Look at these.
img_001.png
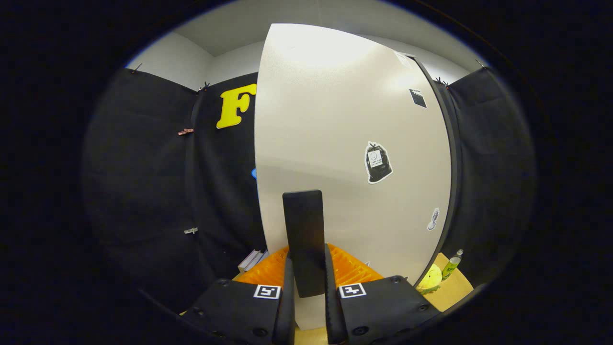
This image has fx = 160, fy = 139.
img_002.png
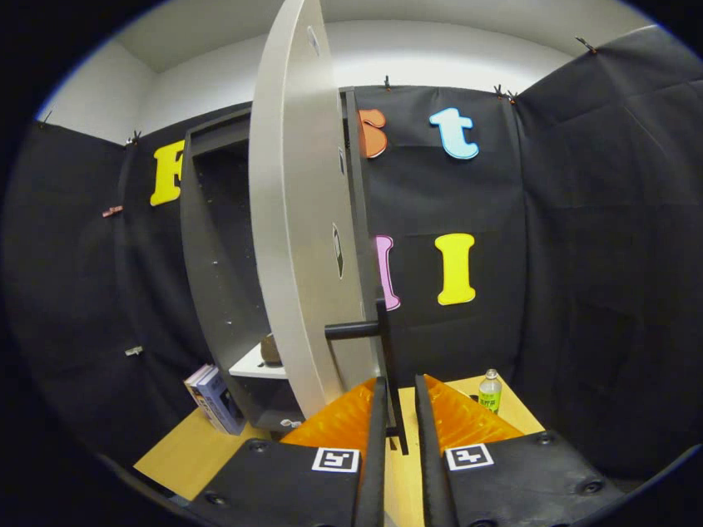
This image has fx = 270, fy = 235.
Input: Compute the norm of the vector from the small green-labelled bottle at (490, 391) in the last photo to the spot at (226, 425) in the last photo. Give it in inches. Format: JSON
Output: {"value_in": 30.8}
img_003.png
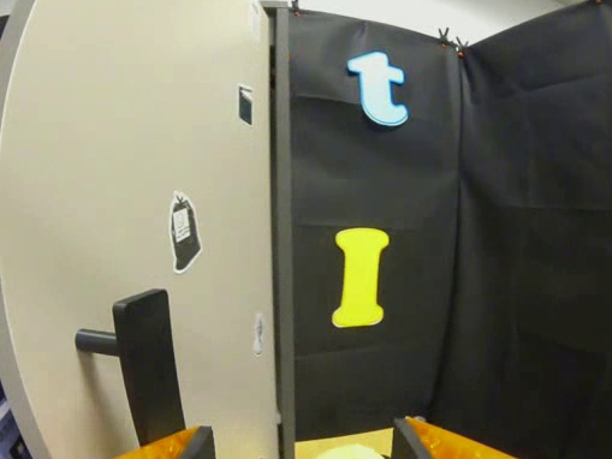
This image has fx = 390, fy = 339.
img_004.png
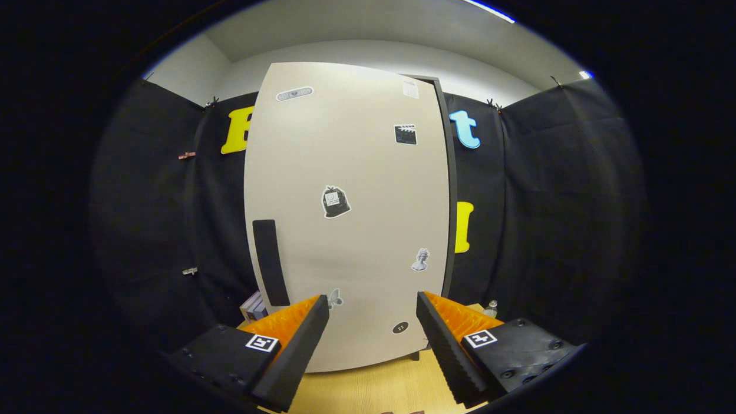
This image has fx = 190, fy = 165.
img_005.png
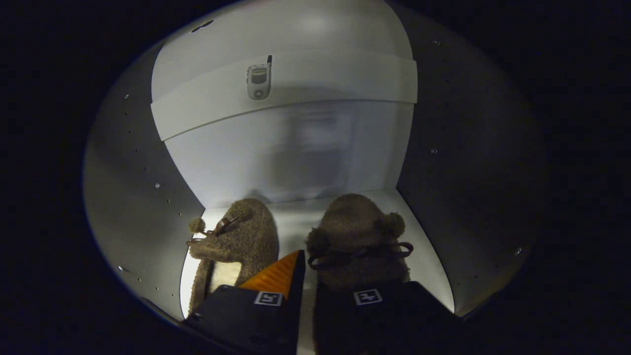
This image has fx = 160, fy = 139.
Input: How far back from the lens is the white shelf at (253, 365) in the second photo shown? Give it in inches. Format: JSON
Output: {"value_in": 23.3}
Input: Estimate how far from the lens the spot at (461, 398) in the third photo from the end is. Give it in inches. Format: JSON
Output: {"value_in": 43.4}
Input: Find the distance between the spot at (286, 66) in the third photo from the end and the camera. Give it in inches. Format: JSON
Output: {"value_in": 18.0}
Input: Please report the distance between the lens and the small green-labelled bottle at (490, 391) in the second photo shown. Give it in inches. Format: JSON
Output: {"value_in": 22.6}
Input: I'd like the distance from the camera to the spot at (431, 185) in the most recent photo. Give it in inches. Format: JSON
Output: {"value_in": 6.2}
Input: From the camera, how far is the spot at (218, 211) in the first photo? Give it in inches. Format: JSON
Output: {"value_in": 31.3}
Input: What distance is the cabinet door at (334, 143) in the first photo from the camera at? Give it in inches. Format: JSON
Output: {"value_in": 5.7}
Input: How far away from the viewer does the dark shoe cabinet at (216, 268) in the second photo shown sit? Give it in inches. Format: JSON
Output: {"value_in": 23.8}
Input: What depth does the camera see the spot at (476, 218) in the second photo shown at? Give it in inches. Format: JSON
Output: {"value_in": 38.5}
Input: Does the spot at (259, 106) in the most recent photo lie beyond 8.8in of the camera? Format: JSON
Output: {"value": false}
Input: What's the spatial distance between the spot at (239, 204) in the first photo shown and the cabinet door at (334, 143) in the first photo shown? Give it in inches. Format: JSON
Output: {"value_in": 31.7}
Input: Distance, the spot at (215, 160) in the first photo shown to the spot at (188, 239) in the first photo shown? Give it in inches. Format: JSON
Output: {"value_in": 23.1}
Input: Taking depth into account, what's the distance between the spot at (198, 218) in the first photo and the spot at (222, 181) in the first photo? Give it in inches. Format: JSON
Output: {"value_in": 12.8}
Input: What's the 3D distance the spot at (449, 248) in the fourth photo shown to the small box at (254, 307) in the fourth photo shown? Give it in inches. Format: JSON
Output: {"value_in": 23.5}
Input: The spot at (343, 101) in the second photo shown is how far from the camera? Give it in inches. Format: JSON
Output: {"value_in": 17.0}
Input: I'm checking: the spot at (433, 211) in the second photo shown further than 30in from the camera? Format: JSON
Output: {"value": true}
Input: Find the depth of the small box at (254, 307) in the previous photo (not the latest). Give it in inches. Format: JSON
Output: {"value_in": 17.8}
